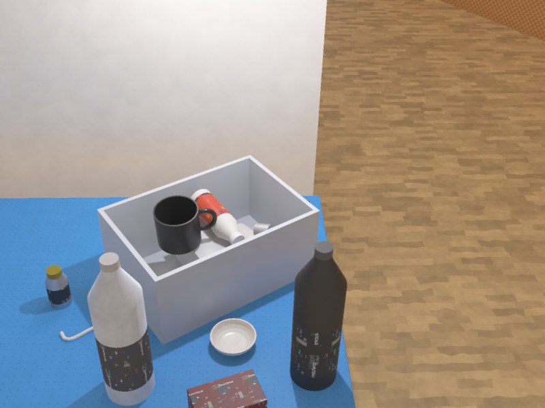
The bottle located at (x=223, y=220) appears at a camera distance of 1.36 metres.
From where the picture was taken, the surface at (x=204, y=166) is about 1.86 metres away.
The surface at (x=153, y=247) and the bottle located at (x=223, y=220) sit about 0.21 metres from each other.
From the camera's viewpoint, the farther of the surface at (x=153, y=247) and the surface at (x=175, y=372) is the surface at (x=153, y=247).
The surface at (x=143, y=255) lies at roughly 1.47 metres from the camera.
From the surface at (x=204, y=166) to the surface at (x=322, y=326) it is 0.88 metres.
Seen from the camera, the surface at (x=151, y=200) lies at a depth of 1.40 metres.
